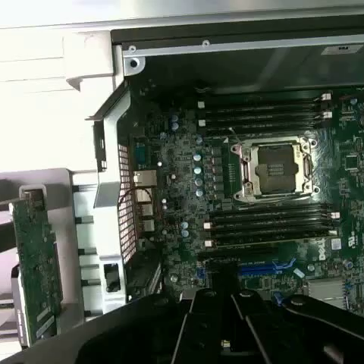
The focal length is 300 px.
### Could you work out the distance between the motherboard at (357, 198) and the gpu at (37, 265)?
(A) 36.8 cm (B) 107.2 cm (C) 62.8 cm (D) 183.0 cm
(A)

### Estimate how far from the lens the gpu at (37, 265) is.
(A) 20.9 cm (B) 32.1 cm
(B)

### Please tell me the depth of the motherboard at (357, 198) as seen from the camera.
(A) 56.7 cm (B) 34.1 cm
(B)

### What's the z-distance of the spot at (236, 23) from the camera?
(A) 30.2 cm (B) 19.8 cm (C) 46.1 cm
(B)

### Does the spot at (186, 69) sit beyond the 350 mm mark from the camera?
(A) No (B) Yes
(A)

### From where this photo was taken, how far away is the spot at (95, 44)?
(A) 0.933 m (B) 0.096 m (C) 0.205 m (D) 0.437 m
(C)

